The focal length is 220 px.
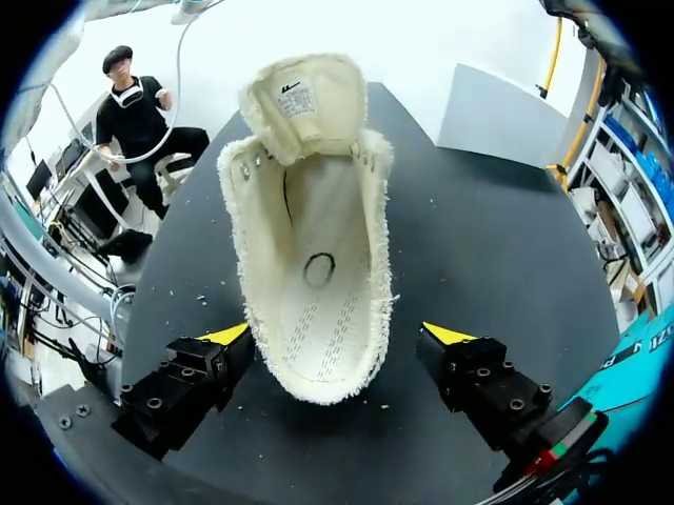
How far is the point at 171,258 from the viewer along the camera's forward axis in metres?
0.18

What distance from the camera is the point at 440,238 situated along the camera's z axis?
0.638 feet

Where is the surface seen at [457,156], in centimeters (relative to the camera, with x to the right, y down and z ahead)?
(17.8, -14.0, 27.7)

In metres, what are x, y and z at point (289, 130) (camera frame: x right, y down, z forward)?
(-0.036, -0.088, 0.144)

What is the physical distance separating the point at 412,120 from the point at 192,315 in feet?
1.41

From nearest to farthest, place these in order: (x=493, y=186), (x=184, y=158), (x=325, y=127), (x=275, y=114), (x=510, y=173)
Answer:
1. (x=275, y=114)
2. (x=325, y=127)
3. (x=493, y=186)
4. (x=510, y=173)
5. (x=184, y=158)

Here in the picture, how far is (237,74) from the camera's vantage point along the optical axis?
3.448 feet

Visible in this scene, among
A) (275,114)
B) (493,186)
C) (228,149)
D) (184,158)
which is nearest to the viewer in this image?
(228,149)

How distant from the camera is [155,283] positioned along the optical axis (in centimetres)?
16.7

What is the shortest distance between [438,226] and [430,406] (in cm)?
16.1

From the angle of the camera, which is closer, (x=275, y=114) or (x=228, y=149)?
(x=228, y=149)

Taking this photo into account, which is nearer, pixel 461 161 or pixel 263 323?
pixel 263 323

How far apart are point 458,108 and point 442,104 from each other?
0.02 m

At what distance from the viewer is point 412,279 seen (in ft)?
0.56

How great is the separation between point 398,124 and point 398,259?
26.8 cm

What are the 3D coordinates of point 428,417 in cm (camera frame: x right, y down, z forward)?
(6.2, 11.6, 11.3)

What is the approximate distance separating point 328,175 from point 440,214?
125mm

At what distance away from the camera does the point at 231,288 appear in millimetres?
167

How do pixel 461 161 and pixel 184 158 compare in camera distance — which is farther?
pixel 184 158

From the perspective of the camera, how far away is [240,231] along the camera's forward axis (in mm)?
111

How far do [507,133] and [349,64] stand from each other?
0.31 m

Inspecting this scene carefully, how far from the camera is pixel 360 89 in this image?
11.7 cm

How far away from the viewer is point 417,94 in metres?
0.31
